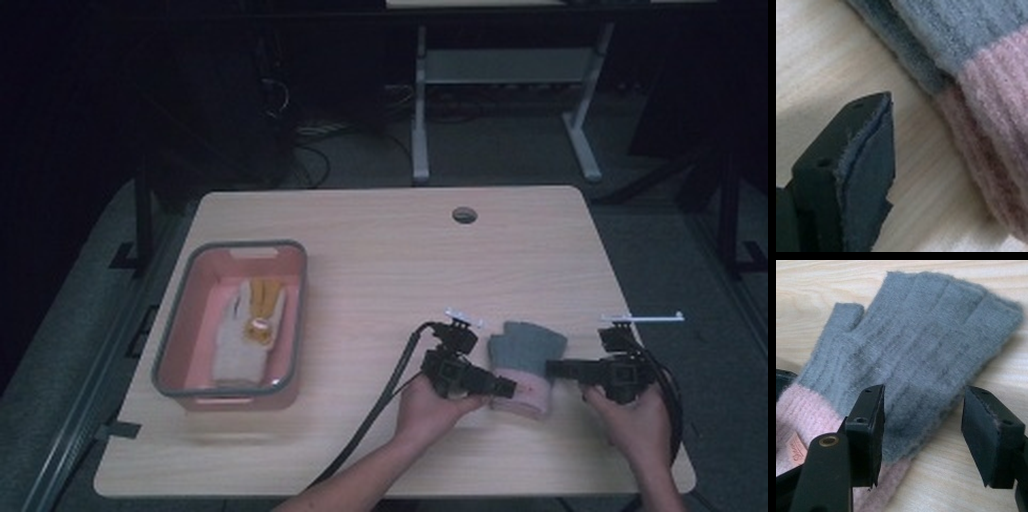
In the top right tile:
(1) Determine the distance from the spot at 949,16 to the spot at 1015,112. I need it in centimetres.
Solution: 3.2 centimetres
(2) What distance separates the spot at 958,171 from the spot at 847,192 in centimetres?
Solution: 6.0 centimetres
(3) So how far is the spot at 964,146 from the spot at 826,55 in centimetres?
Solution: 4.6 centimetres
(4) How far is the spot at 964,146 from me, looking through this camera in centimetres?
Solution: 11.6 centimetres
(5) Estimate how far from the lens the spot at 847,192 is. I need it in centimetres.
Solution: 7.0 centimetres
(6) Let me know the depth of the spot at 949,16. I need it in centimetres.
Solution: 11.0 centimetres
